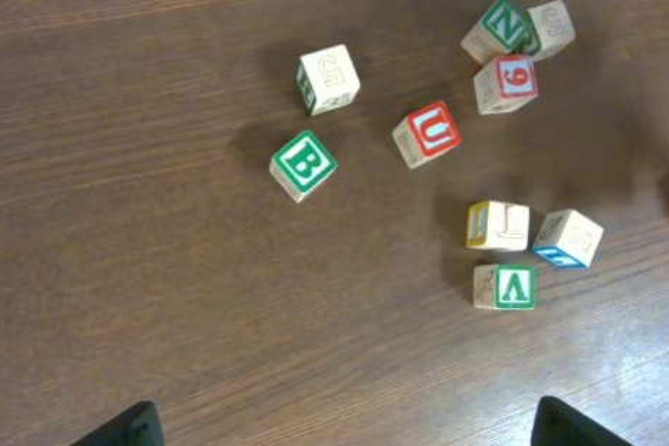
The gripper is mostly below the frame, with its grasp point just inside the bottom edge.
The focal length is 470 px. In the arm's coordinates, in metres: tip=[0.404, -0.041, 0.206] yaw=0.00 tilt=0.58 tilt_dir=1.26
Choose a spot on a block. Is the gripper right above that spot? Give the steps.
Block: at (328, 79)
Where the gripper would land: (284, 340)
Offset right in the image ≈ 0.021 m
Offset up in the image ≈ 0.164 m
Image right, in the arm's axes = (cos(yaw), sin(yaw)) = (cos(0.00), sin(0.00)) = (1.000, 0.000)
Image up, in the arm's axes = (-sin(yaw), cos(yaw)) = (0.000, 1.000)
Move = offset right × image right + offset up × image up = 0.021 × (1.000, 0.000) + 0.164 × (0.000, 1.000) = (0.021, 0.164) m
New position = tip + move = (0.404, -0.041) + (0.021, 0.164) = (0.425, 0.123) m
Distance to move = √(0.021² + 0.164²) = 0.165 m
Lined up (within 0.02 m)? 0.165 ≥ 0.02, so no
